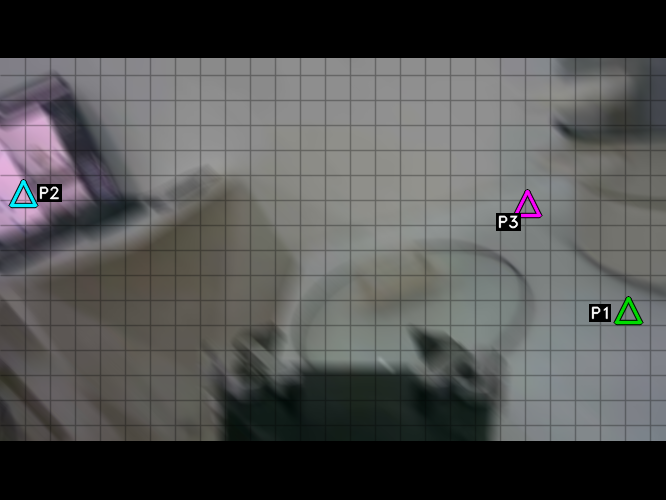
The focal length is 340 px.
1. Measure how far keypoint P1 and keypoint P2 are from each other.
96.9 cm
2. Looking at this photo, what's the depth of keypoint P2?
67.1 cm
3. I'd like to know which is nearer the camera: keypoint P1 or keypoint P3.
Keypoint P1
